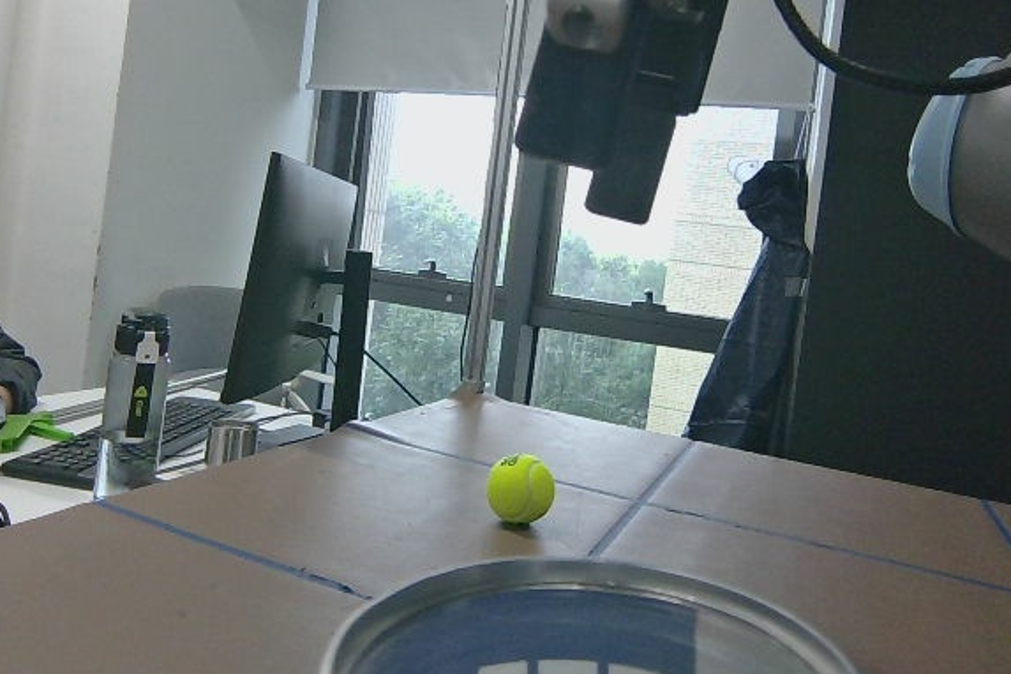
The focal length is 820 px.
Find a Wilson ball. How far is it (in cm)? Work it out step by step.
Pixel: (519, 482)
Edges: (521, 454), (521, 523)
Span in the image = 523 − 454 = 69 px
Actual span ≈ 6.3 cm
Depth = focal length × actual span / span in the image = 820 × 6.3 / 69 = 74.9 cm
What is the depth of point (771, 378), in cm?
229.3
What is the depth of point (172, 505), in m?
0.72
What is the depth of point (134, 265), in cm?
234.3
